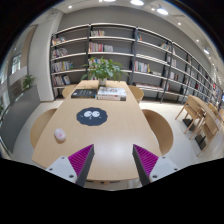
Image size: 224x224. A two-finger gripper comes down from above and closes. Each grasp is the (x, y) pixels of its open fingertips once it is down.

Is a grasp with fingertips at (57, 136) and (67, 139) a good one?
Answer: No

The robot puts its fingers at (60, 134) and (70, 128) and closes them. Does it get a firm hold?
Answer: No

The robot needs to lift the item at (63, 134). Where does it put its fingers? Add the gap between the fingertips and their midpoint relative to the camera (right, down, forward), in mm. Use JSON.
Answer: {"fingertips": [[55, 139], [66, 133]], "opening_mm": 79, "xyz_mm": [-287, 138, 414]}

